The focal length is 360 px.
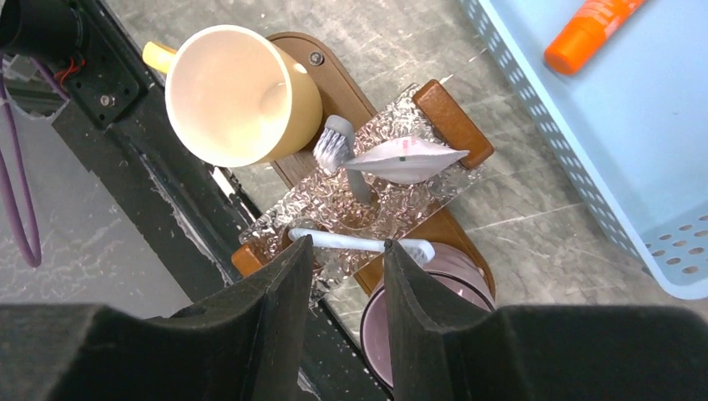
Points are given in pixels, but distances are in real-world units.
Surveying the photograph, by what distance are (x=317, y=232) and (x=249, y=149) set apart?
7.8cm

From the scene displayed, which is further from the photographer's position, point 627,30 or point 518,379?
point 627,30

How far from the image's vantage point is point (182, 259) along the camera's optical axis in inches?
14.87

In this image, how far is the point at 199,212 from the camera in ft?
1.213

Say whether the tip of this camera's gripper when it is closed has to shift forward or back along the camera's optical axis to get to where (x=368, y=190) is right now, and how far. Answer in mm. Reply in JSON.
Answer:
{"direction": "forward", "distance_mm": 99}

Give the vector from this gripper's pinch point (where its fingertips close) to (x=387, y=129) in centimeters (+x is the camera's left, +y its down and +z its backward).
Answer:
(-2.4, -6.4, -9.2)

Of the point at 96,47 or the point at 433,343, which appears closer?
the point at 433,343

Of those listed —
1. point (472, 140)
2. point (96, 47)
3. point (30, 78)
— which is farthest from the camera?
point (30, 78)

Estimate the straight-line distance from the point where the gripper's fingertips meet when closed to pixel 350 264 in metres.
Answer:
0.113

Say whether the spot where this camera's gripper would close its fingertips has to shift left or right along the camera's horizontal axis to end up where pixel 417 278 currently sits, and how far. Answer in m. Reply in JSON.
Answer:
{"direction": "right", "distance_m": 0.021}

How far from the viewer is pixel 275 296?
0.282ft

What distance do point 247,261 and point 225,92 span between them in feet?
0.395

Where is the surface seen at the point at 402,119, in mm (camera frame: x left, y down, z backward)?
(-27, -52, -238)

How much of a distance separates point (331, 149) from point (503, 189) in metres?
0.230

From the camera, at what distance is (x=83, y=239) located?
0.400 metres

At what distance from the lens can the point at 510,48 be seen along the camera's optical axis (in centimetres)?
22.1

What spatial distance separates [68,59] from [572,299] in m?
0.527

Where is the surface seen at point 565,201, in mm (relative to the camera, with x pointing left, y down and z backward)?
(-174, 3, -305)

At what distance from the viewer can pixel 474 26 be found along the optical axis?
0.289 meters

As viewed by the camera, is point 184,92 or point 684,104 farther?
point 684,104

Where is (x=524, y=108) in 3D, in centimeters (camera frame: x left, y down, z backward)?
(-13.6, -7.5, -30.0)

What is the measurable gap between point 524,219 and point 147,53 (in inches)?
12.21

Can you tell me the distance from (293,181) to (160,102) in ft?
0.549

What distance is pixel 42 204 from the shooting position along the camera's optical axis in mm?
404

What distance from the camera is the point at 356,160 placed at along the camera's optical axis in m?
0.140

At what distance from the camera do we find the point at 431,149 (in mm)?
141

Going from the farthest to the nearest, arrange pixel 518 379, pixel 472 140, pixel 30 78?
pixel 30 78
pixel 472 140
pixel 518 379
